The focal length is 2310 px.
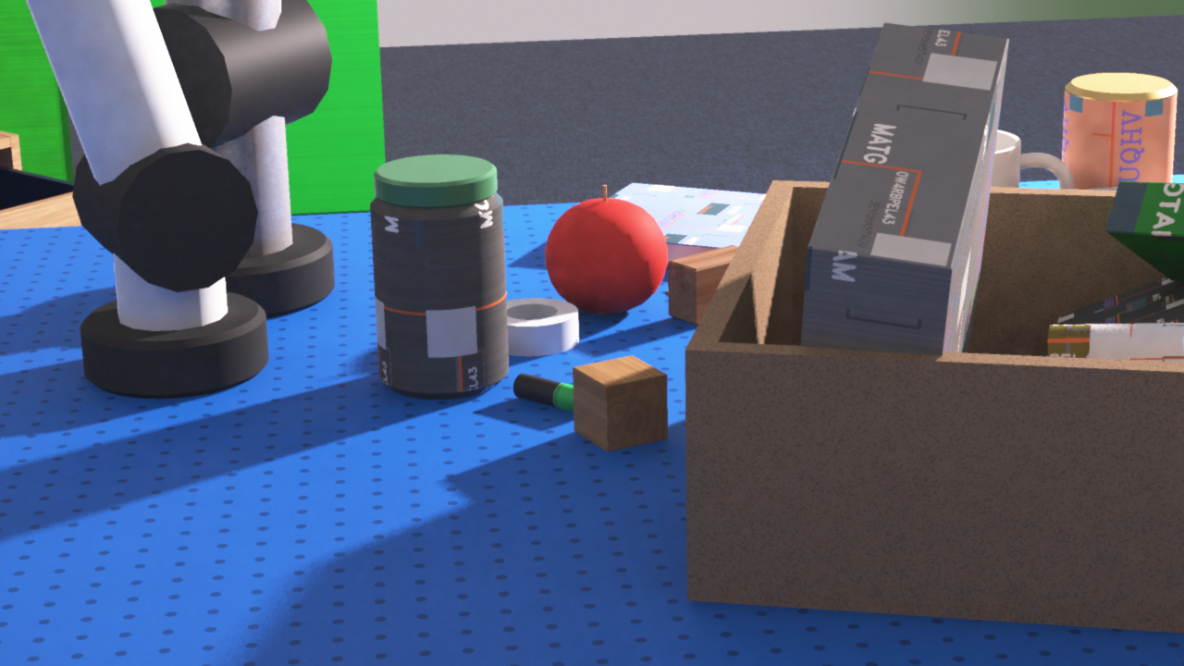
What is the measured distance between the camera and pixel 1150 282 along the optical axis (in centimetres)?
125.2

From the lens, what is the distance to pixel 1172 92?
1.54 metres

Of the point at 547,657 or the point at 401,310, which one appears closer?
the point at 547,657

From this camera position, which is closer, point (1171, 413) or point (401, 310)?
point (1171, 413)

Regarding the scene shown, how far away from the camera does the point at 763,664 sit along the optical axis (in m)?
0.99

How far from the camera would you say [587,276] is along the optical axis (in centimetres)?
142.6

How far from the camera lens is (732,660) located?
99.2 centimetres

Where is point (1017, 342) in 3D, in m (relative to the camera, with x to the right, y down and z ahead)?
(0.236, 0.005, 1.278)

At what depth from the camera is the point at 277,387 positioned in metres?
1.34

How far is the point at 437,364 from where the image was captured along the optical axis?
1.30 metres

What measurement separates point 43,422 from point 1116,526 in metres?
0.61

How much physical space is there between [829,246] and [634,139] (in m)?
3.79

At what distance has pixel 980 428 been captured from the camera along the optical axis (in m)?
0.99

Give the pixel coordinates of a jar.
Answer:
(439,277)

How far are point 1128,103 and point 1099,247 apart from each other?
305mm

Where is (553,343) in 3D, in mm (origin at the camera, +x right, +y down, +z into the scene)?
(-23, 6, 1387)

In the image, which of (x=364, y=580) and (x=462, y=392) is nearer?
(x=364, y=580)

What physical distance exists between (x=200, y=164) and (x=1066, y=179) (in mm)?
593
